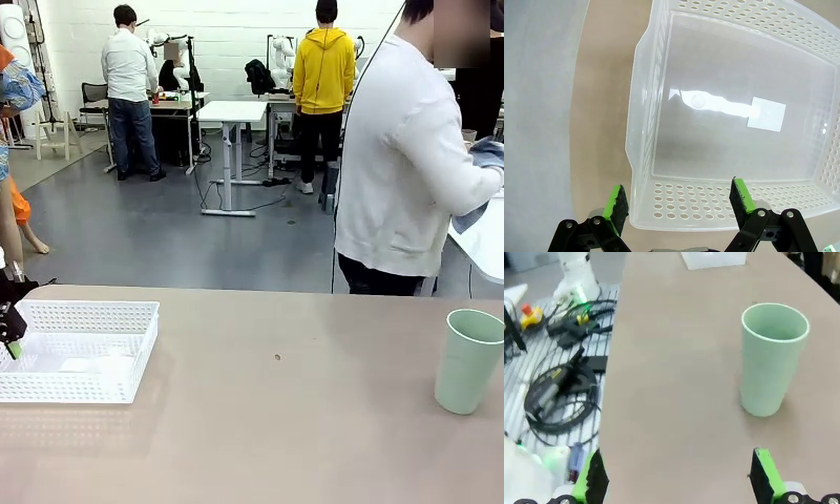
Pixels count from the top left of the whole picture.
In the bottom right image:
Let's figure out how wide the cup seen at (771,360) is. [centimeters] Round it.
I'd say 7 cm.
